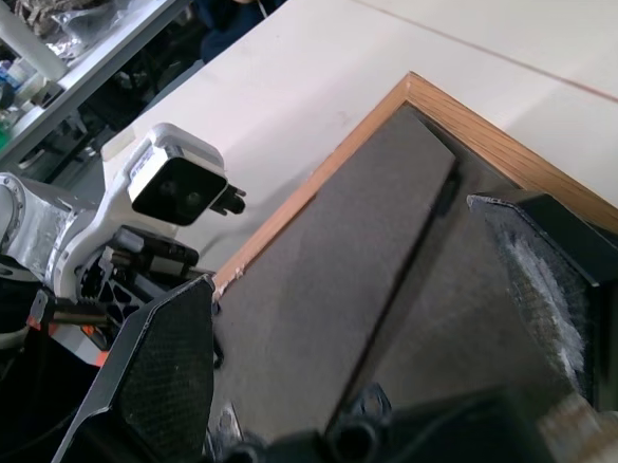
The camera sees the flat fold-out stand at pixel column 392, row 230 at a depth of 0.175m.
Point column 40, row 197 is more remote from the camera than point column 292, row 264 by 0.039m.
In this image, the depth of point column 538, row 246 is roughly 0.075m.
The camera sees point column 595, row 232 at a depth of 0.071m.
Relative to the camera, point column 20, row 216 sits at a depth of 0.248m.
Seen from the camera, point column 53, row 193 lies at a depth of 0.254m.
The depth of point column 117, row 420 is 0.063m.
